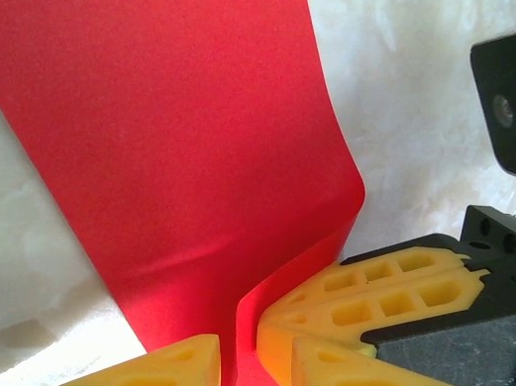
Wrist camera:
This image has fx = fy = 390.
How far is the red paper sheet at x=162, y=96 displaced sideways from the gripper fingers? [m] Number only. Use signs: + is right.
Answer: -0.025
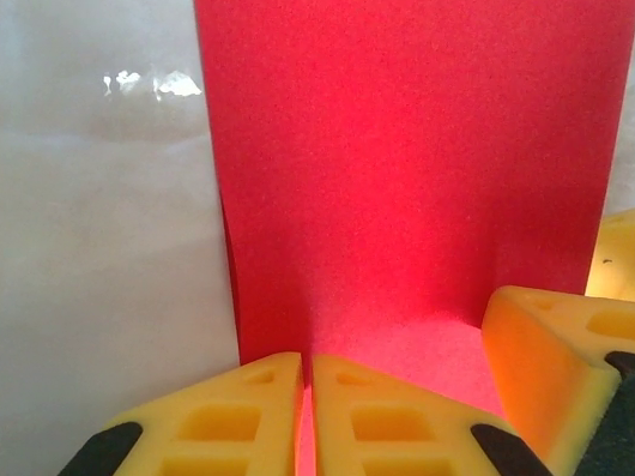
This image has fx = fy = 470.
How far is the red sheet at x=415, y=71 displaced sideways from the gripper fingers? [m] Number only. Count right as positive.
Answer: +0.019
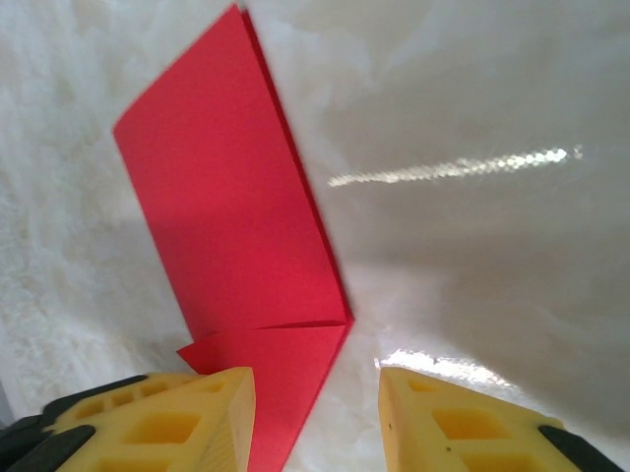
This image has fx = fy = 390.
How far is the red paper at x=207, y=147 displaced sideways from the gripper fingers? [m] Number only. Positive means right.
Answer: -0.038
